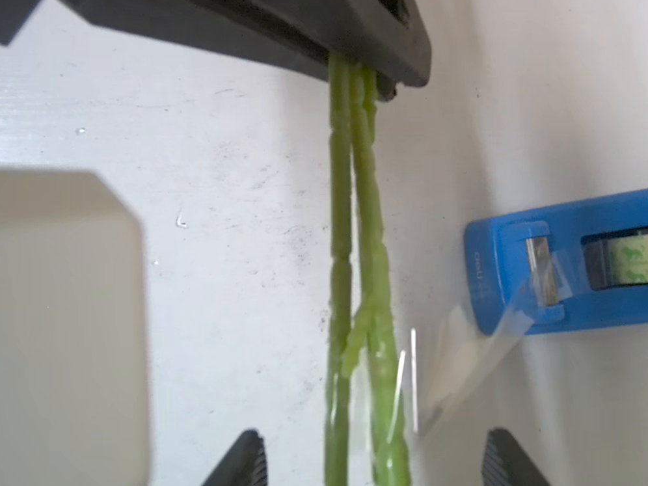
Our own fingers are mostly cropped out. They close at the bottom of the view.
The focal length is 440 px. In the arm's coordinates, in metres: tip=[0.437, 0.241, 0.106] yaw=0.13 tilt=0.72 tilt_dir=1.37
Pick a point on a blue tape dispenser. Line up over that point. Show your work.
Blue tape dispenser: pixel (645, 256)
Spot straight below the gripper: (374, 458)
Offset right in the image: about 0.127 m
Offset up in the image: about 0.050 m
Image right, in the arm's axes = (cos(yaw), sin(yaw)) = (cos(0.13), sin(0.13)) = (0.992, 0.130)
Image up, in the arm's axes = (-sin(yaw), cos(yaw)) = (-0.130, 0.992)
Move = offset right * image right + offset up * image up = 0.127 * (0.992, 0.130) + 0.050 * (-0.130, 0.992) = (0.119, 0.066) m
New position = tip + move = (0.437, 0.241) + (0.119, 0.066) = (0.556, 0.307) m
Length of the move = sqrt(0.119^2 + 0.066^2) = 0.136 m
Lined up before moving (within 0.02 m)? 0.136 >= 0.02, so no
